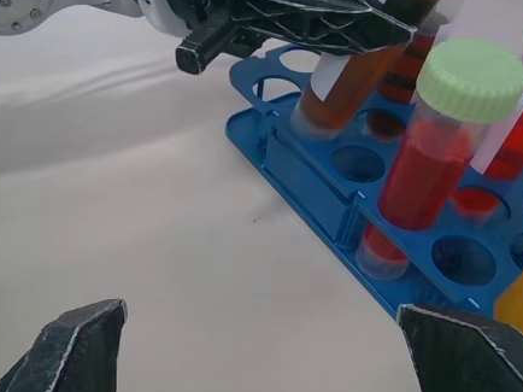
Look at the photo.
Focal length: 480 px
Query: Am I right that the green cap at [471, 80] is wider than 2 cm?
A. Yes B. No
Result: A
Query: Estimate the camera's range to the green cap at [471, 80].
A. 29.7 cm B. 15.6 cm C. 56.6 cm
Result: B
